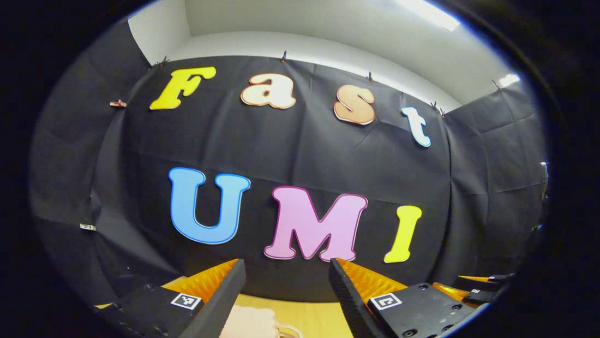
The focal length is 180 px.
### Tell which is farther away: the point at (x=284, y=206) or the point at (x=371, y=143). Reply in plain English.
Between the point at (x=371, y=143) and the point at (x=284, y=206), the one that lies farther from the camera is the point at (x=371, y=143).

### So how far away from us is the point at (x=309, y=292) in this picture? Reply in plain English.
The depth at the point at (x=309, y=292) is 23.1 inches.

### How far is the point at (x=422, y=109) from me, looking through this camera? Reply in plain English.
In camera coordinates, the point at (x=422, y=109) has a depth of 35.8 inches.

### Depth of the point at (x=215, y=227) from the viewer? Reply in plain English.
From where the picture was taken, the point at (x=215, y=227) is about 22.1 inches away.

